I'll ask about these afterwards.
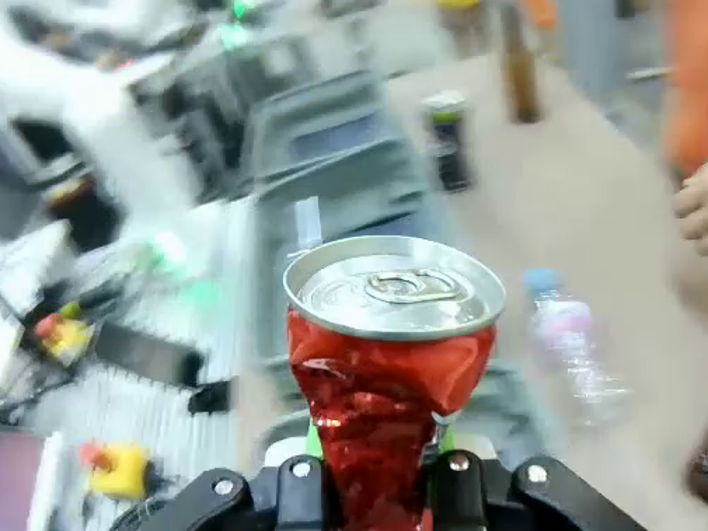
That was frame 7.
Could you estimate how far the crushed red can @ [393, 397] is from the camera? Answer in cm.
Roughly 9.7cm.
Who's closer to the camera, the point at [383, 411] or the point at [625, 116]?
The point at [383, 411].
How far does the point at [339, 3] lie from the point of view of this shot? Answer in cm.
Roughly 213.4cm.
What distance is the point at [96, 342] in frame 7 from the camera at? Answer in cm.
Roughly 63.5cm.
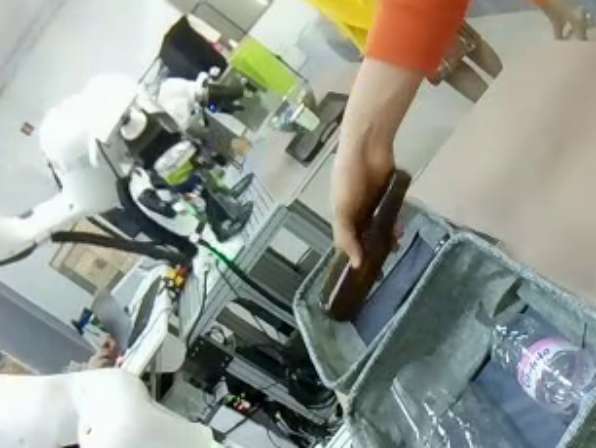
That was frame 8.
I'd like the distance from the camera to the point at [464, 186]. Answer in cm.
Roughly 96.3cm.
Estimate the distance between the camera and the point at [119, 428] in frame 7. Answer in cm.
Roughly 73.0cm.
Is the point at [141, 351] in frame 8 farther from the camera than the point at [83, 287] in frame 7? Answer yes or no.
Yes.
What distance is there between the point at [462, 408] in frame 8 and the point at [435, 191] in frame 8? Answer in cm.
Roughly 45.6cm.
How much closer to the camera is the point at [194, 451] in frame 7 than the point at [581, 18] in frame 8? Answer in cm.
187.7cm.
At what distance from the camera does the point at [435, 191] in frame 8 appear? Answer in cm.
Roughly 102.9cm.
